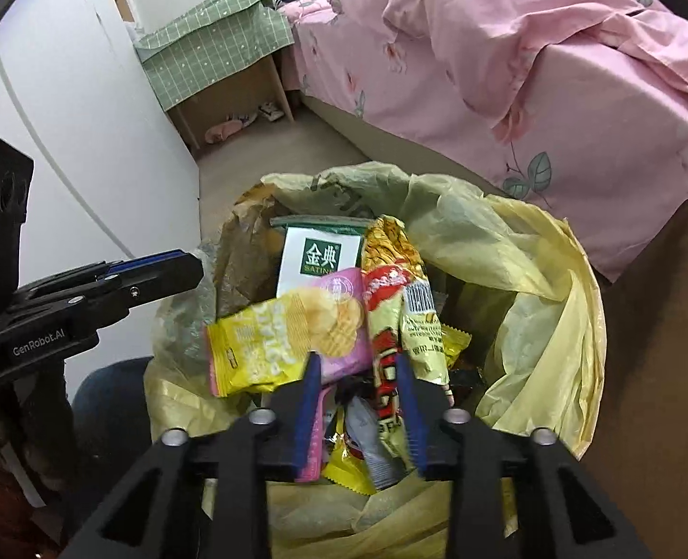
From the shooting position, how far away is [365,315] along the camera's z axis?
0.570 feet

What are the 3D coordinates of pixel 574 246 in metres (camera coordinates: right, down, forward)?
(0.109, -0.017, 0.108)

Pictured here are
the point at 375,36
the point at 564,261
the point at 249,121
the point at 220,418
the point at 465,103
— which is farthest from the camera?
the point at 249,121

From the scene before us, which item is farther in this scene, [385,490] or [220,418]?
[220,418]

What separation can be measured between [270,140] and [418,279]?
4.672 feet

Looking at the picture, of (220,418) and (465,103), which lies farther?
(465,103)

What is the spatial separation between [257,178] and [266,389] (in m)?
1.14

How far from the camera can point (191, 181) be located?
1164 mm

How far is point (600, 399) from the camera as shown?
7.3 cm

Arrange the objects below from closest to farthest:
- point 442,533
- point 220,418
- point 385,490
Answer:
point 442,533 < point 385,490 < point 220,418

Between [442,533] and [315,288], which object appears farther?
[315,288]

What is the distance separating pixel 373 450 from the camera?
11.8 cm

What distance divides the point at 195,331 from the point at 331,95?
106.6 centimetres

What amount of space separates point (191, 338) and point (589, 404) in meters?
0.21

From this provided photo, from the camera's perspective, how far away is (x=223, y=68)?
3.384 ft

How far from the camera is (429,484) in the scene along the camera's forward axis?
0.08 metres

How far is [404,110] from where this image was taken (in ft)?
1.92

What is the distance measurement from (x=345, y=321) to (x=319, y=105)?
1.28 m

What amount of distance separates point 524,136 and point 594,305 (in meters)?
0.34

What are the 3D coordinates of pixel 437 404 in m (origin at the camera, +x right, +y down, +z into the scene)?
(0.029, 0.039, 0.084)

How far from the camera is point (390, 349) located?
0.13 metres

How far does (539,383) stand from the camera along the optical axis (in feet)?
0.28

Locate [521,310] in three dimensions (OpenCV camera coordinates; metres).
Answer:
(0.084, 0.014, 0.121)
